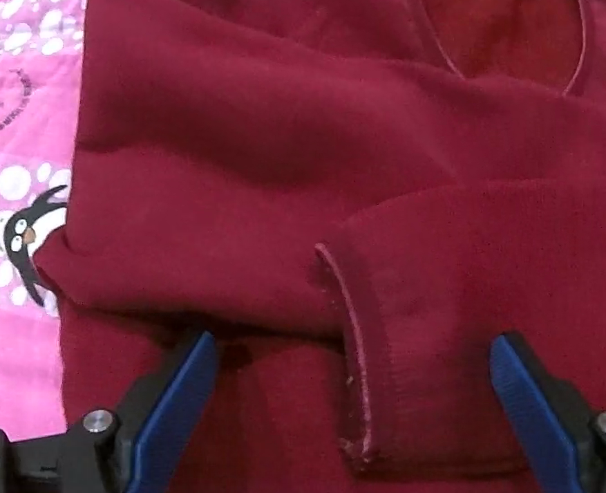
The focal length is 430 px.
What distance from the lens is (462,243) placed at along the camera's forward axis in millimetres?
126

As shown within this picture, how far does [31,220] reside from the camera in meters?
0.152

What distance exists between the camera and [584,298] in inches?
4.82

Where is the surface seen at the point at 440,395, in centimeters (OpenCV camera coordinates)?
(3.9, 4.4, 11.3)

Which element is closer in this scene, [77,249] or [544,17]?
[77,249]

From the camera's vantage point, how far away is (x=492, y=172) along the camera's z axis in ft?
0.522

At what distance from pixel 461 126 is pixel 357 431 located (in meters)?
0.129

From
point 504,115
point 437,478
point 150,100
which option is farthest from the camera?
point 504,115

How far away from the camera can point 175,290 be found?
12.2cm

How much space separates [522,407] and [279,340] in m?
0.071

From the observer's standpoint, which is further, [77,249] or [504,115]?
[504,115]

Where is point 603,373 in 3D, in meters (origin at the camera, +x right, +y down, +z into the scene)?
(0.100, 0.045, 0.112)

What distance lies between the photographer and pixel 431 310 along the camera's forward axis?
0.119m

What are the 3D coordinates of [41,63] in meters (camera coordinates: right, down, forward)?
(-0.149, -0.096, 0.186)

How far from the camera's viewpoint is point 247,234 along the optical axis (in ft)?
0.448

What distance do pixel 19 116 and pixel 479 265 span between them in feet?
0.705

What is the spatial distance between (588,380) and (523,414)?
0.046 metres

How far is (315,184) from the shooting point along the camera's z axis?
14.7 centimetres

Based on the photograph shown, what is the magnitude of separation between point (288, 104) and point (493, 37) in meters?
0.117

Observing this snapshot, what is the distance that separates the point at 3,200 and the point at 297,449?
0.513ft

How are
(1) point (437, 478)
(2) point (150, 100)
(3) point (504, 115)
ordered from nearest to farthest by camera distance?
(1) point (437, 478), (2) point (150, 100), (3) point (504, 115)

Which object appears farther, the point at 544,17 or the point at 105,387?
the point at 544,17

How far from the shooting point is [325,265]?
12.1 cm
